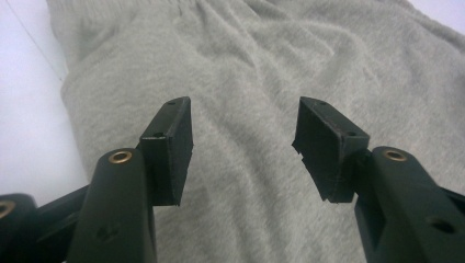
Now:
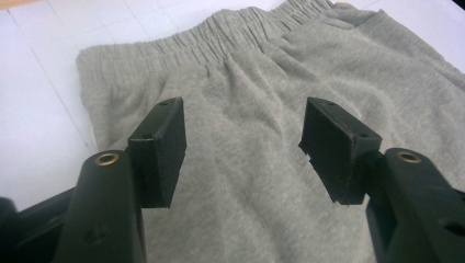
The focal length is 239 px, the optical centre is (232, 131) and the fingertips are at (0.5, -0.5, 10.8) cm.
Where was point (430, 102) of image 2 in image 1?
[401, 42]
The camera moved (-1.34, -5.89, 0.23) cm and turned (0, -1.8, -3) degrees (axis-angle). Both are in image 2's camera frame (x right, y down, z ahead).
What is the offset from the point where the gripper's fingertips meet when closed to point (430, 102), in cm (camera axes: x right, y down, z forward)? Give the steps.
Match in image 1: (401, 42)
Lens distortion: small
Corrected for the turn = (401, 42) rotated by (0, 1.8, 3) degrees = (417, 49)
Parallax in y = 49 - 102 = -53 px
Pixels from centre = 49 - 131 = -82 px
Depth = (focal length · move down - pixels from centre · move ahead) / parallax = (239 · (-5.89) - (-82) · 0.23) / (-53) = (-1407.71 - (-18.86)) / (-53) = -1388.85 / (-53) = 26.2 cm
Right of the camera ≈ 21.9 cm
Down from the camera ≈ -3.3 cm
Offset = (right, down, depth) - fingertips = (21.9, -3.3, 26.2) - (0.5, -0.5, 10.8) = (21.4, -2.8, 15.4) cm
Would closing now pinch that exact spot? no
